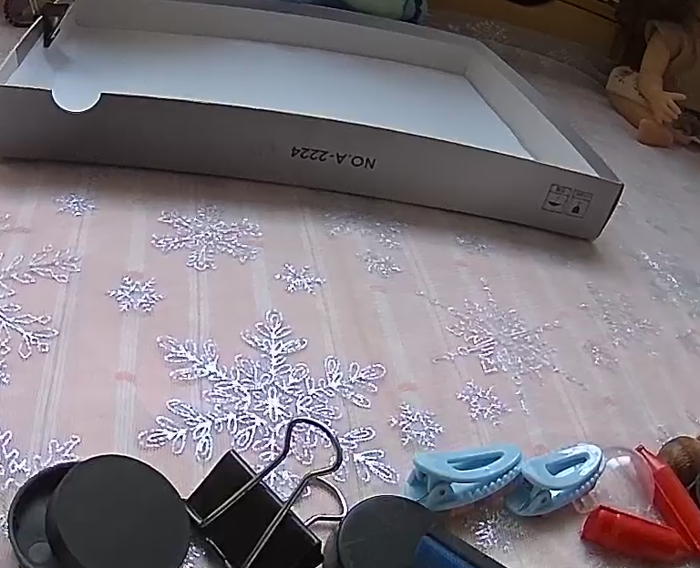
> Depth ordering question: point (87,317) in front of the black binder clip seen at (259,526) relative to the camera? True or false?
false
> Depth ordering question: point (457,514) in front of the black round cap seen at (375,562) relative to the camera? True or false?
false
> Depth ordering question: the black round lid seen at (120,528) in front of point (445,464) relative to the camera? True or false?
true
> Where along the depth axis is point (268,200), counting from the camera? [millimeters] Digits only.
286
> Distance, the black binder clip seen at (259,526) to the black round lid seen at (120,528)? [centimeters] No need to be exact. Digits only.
3
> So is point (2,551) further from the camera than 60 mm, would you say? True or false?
true
